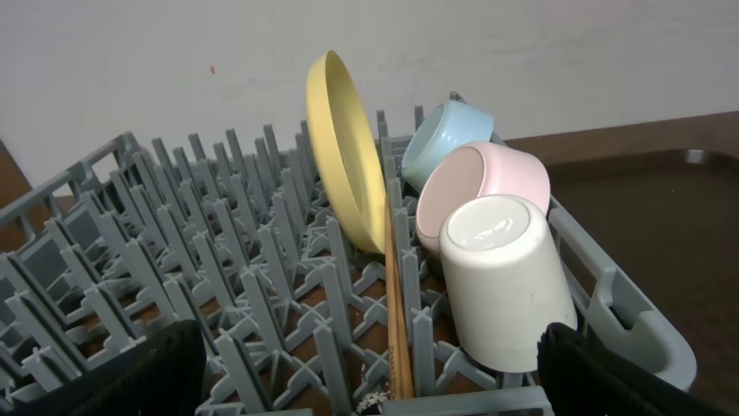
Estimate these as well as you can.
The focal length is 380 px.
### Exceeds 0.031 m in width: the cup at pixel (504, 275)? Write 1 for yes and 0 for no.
1

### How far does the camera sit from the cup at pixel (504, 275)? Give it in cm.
Depth: 18.4 cm.

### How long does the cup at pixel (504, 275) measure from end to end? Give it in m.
Maybe 0.103 m.

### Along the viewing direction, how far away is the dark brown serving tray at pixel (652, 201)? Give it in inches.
Roughly 16.4 in from the viewpoint.

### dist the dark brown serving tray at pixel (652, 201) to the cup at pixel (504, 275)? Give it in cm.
Roughly 34.4 cm in a straight line.

